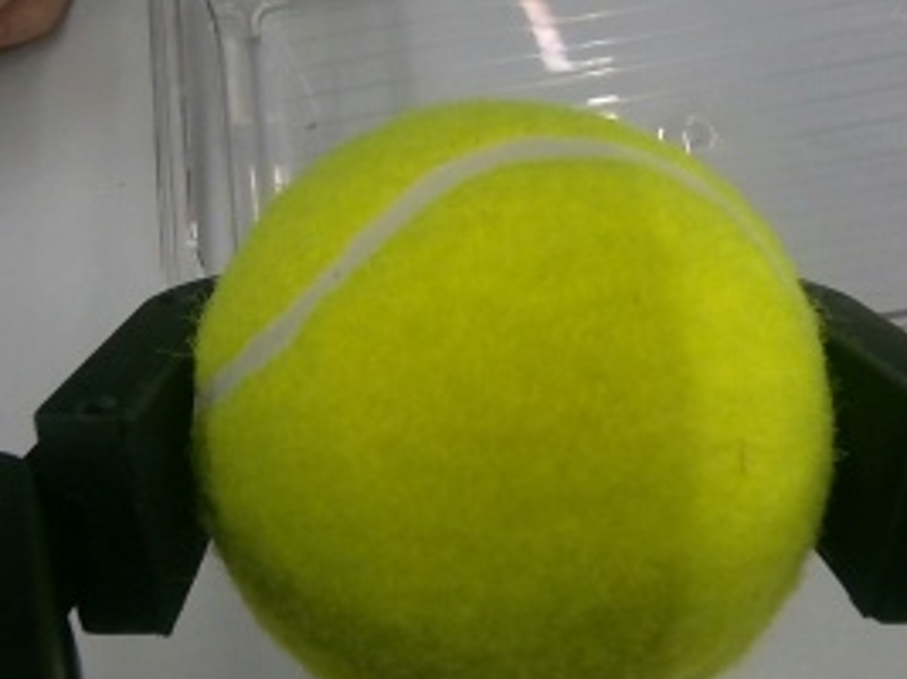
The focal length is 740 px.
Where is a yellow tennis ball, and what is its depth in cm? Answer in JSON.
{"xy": [514, 432], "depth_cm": 6.5}
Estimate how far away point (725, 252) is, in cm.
7.3
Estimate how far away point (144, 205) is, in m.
0.232
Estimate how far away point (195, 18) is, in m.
0.246
